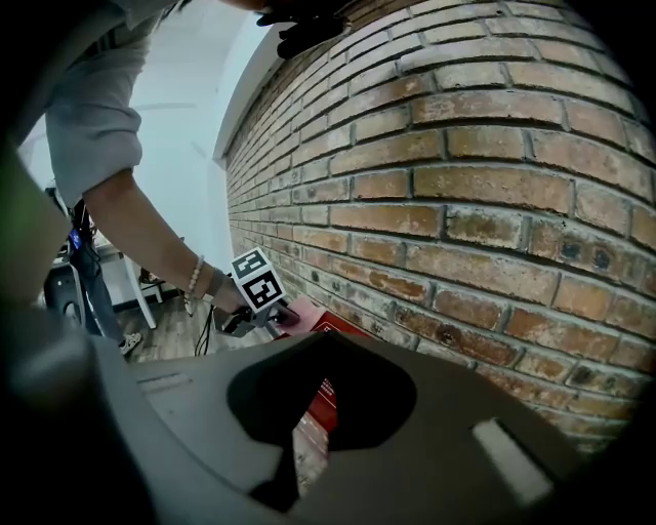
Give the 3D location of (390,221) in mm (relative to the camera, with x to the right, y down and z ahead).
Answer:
(108, -65, 259)

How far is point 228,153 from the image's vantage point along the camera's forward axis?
117.6cm

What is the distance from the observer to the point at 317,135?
339 millimetres

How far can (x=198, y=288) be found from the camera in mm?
190

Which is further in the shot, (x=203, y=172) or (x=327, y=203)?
(x=203, y=172)

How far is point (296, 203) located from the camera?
18.12 inches

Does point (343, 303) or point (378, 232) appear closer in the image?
point (378, 232)

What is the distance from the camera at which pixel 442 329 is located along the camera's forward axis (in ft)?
0.713

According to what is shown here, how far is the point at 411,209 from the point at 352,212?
0.407 ft

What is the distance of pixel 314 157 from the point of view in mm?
363

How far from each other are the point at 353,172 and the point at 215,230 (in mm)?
1670

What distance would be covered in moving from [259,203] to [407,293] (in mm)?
728

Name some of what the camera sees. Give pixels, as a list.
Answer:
- box [328,327]

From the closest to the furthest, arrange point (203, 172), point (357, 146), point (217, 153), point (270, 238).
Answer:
1. point (357, 146)
2. point (270, 238)
3. point (217, 153)
4. point (203, 172)

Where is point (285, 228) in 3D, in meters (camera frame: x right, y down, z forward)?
(-0.157, -0.110, 0.540)

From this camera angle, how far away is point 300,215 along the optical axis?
1.498 ft

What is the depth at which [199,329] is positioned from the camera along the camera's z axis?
96.5 cm

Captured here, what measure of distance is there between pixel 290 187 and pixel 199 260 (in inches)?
14.53
